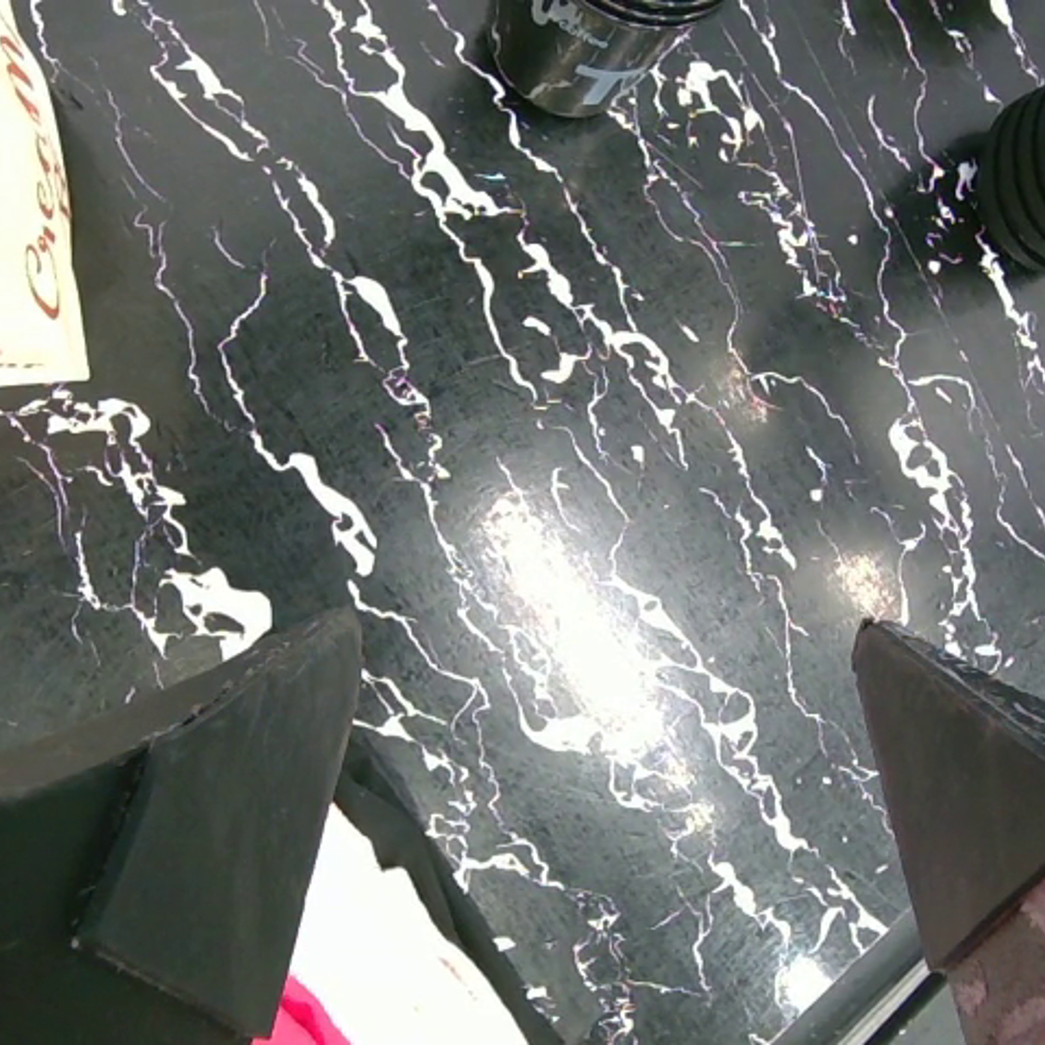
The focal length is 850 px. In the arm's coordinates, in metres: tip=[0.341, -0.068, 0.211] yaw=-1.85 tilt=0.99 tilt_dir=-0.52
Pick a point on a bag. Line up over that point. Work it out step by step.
Bag: pixel (3, 325)
Where the gripper would land: (446, 617)
Gap right in the image ≈ -0.133 m
Gap up in the image ≈ 0.080 m
Image right, in the arm's axes = (cos(yaw), sin(yaw)) = (cos(-1.85), sin(-1.85)) = (-0.276, -0.961)
Image up, in the arm's axes = (-sin(yaw), cos(yaw)) = (0.961, -0.276)
Move = gap right × image right + gap up × image up = -0.133 × (-0.276, -0.961) + 0.080 × (0.961, -0.276) = (0.114, 0.106) m
New position = tip + move = (0.341, -0.068) + (0.114, 0.106) = (0.455, 0.038) m
Distance to move = √(0.114² + 0.106²) = 0.156 m
Lined up already (within 0.02 m)? 0.156 ≥ 0.02, so no
